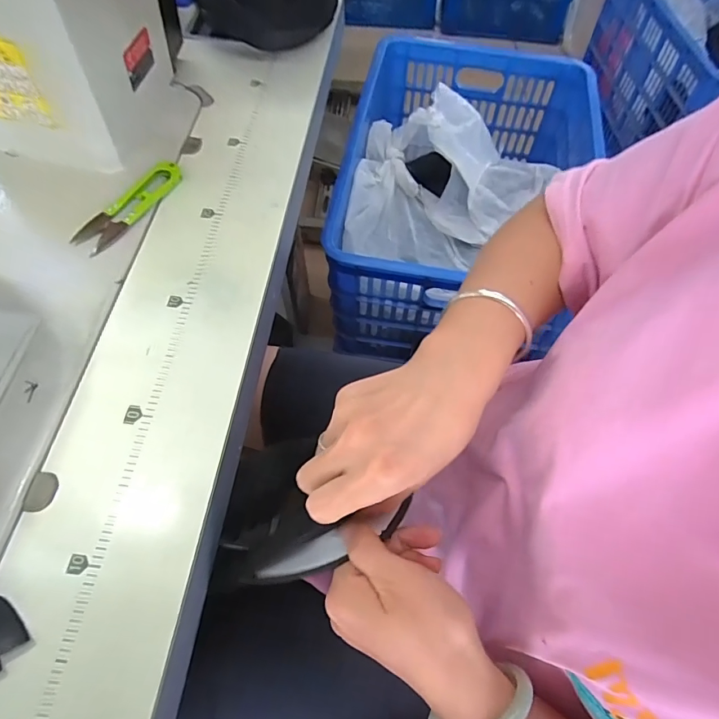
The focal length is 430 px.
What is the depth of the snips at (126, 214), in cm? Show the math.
Edges: (78, 245), (175, 163)
Physical size ≈ 11.0 cm
Size in pixels = √((175 − 78)² + (245 − 163)²) = 127 px
Depth = focal length × physical size ÷ size in pixels = 430 × 11.0 ÷ 127 = 37.2 cm
